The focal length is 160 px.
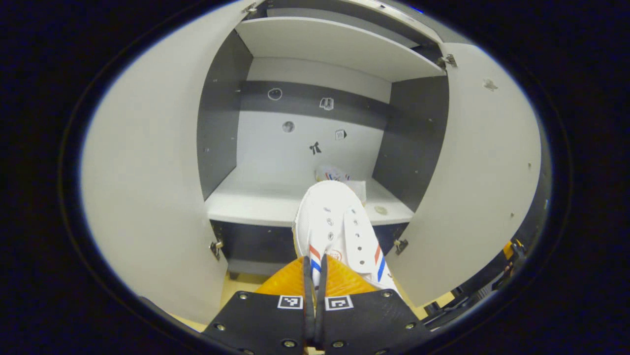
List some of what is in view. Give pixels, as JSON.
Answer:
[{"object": "shoe cabinet", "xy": [219, 113]}, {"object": "white shoe", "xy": [334, 227]}]

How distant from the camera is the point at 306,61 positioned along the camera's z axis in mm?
231
